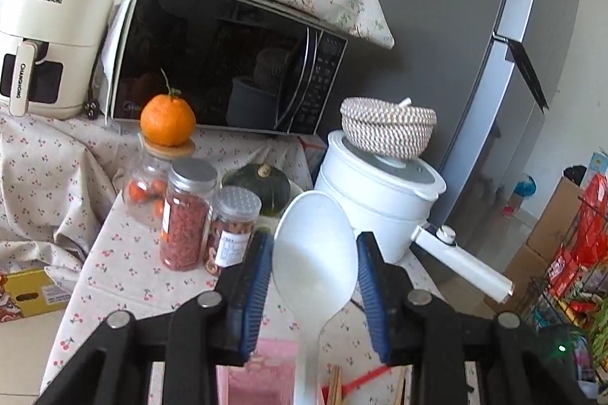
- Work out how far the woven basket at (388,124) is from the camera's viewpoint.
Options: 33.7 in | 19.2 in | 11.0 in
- 19.2 in
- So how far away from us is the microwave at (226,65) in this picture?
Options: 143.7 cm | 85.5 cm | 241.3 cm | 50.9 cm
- 50.9 cm
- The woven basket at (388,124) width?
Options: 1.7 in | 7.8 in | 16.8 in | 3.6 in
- 3.6 in
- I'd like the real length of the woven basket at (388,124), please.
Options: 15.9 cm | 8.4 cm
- 15.9 cm
